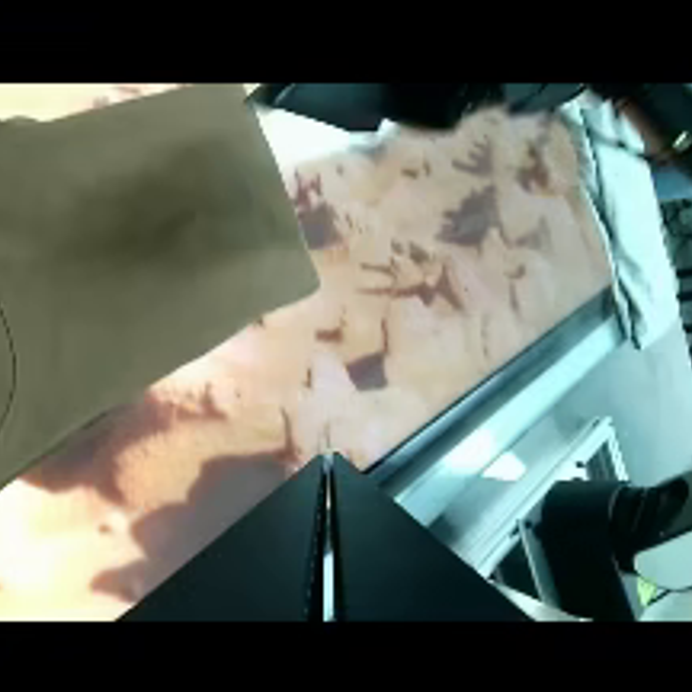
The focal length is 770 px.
State how much farther from the camera the spot at (392, 277) is than the spot at (229, 145). Measure in m. Roughly is fine. Answer in JSON. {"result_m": 0.13}
how far away is the spot at (229, 145) from the spot at (453, 238)
Measure in m. Roughly is fine. Answer in JSON. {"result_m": 0.28}
Range to the spot at (613, 190), in m? Roughly is fine. Answer in JSON. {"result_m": 0.98}
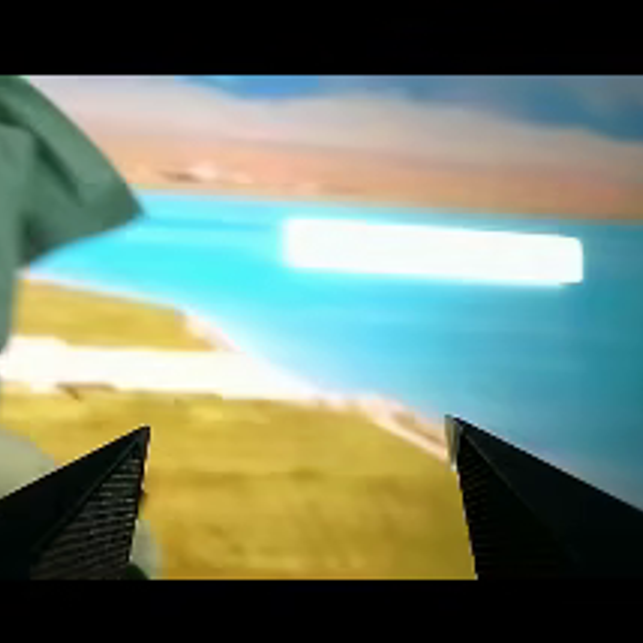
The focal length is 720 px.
how far away is the spot at (398, 319) from the spot at (187, 476)
Measure in m. Roughly is fine. Answer in JSON. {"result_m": 0.15}
Range to the spot at (61, 458), in m? Roughly is fine. Answer in JSON. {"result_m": 0.37}
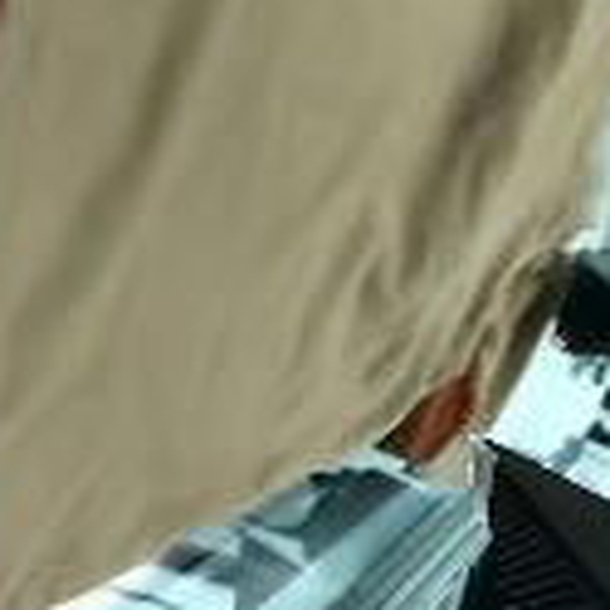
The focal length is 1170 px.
how far away is the spot at (583, 119) from the spot at (422, 558)
Measure in m. Roughly is fine. Answer in JSON. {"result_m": 0.29}
Range to the spot at (422, 558), in m? Roughly is fine. Answer in JSON. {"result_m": 0.75}
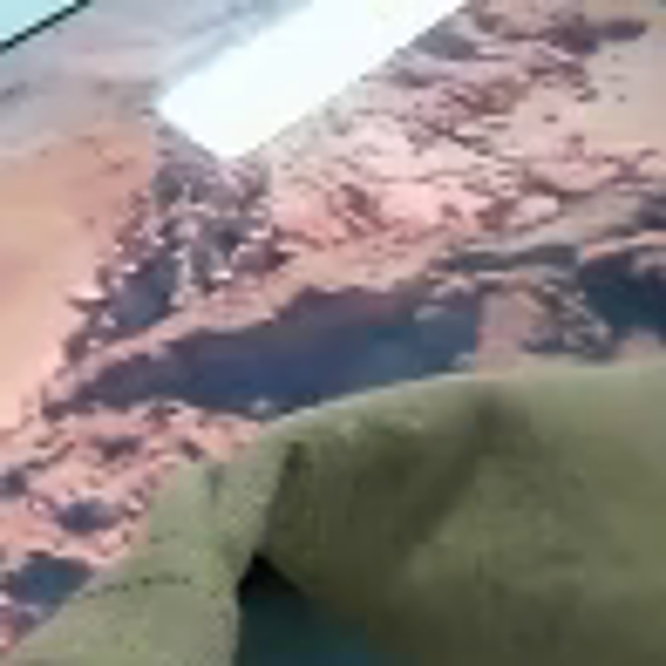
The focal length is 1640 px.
how far away is the spot at (146, 132) from the spot at (275, 214)
Measure in m. Roughly is fine. Answer in JSON. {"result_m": 0.13}
Range to the spot at (492, 207), in m? Roughly is fine. Answer in JSON. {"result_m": 1.12}
